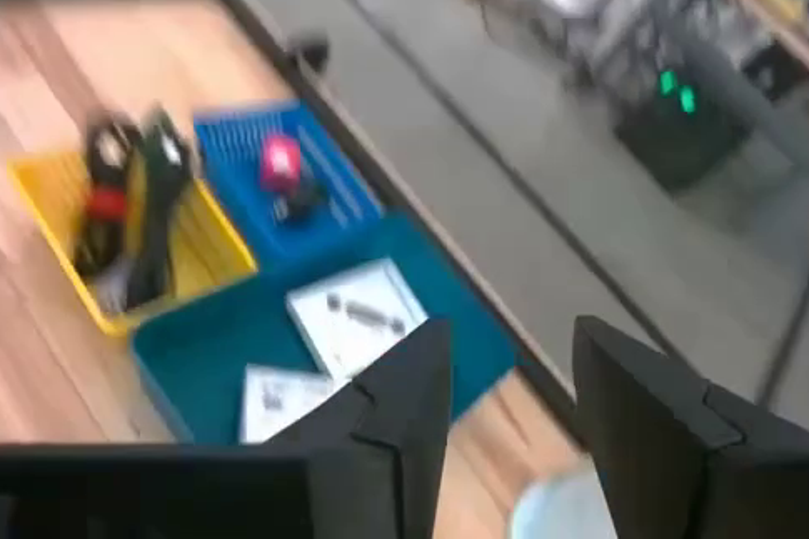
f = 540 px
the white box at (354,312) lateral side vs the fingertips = left
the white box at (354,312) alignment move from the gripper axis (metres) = left: 0.108; down: 0.173
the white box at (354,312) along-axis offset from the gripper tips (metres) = 0.334
